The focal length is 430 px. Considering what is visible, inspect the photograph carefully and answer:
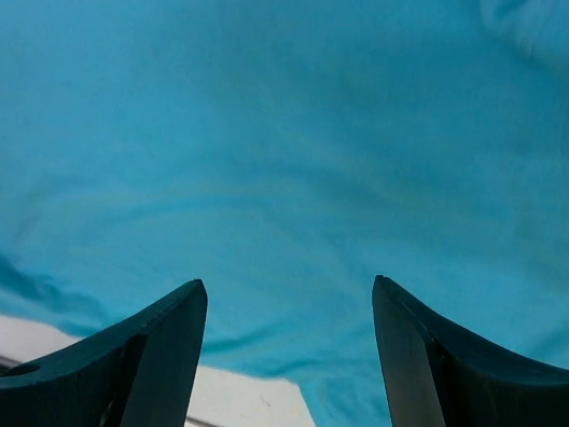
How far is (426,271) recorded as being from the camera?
22.1cm

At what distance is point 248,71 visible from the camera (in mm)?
197

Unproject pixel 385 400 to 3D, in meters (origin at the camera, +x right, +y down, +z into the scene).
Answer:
(0.071, 0.132, 0.292)

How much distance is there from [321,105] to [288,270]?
0.10 m

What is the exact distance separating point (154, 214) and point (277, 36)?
140 mm

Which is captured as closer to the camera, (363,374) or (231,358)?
(363,374)

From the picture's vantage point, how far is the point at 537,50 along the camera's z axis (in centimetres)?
15.1

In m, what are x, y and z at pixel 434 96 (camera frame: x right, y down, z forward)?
(0.062, -0.048, 0.173)

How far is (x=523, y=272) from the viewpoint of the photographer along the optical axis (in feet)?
0.65

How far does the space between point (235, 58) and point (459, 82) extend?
97mm

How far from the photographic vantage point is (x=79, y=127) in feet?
0.85

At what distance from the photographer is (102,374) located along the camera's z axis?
0.07 m

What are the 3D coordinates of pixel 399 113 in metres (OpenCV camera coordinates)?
(0.049, -0.043, 0.183)

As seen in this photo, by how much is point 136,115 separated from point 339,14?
0.410 ft

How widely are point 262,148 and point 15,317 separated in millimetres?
367

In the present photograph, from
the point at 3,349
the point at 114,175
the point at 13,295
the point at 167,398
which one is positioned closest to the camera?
the point at 167,398

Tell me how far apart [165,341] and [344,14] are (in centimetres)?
13.7

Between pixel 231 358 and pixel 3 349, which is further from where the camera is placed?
pixel 3 349

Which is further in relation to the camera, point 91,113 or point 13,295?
point 13,295

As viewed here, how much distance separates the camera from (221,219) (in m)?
0.25

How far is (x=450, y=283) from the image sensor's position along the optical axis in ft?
0.72

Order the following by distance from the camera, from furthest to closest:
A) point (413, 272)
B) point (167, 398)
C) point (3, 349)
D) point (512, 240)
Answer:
point (3, 349), point (413, 272), point (512, 240), point (167, 398)

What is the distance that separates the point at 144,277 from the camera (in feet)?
1.03
